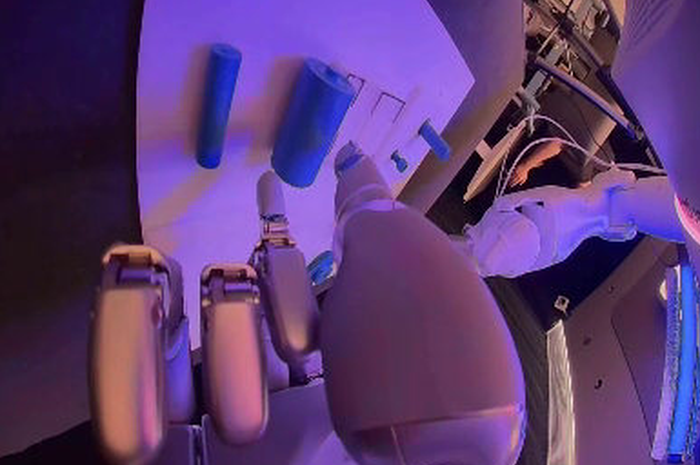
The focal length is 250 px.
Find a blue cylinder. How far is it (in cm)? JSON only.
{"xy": [224, 60], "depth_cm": 8.8}
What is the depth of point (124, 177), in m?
0.10
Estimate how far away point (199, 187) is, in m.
0.14
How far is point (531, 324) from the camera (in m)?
2.08
